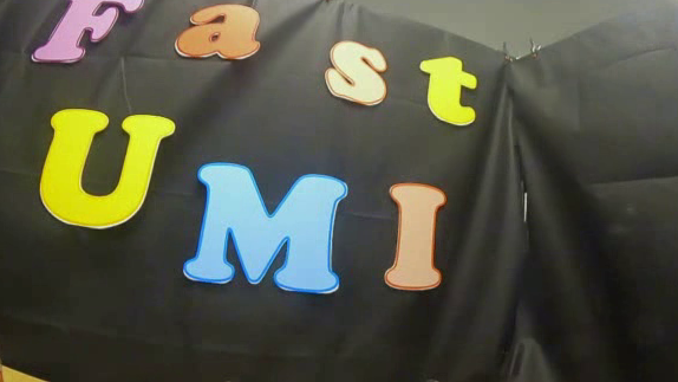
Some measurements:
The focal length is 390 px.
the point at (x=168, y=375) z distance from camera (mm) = 705
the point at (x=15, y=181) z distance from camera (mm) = 677
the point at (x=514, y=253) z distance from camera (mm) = 965
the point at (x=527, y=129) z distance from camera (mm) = 1102
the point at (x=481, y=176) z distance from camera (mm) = 1056
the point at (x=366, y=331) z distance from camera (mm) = 838
